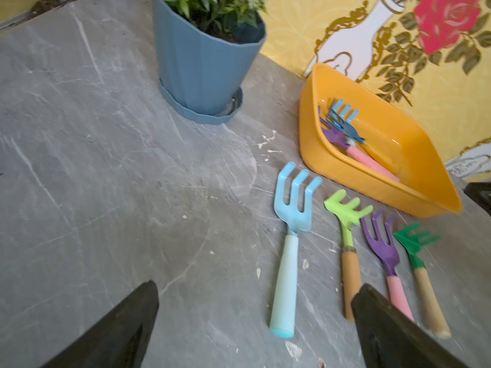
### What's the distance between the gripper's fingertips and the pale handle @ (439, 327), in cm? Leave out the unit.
36.6

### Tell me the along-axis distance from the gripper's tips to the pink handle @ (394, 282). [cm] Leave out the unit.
14.6

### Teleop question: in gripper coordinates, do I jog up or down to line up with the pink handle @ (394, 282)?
down

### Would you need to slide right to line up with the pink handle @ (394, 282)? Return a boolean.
true

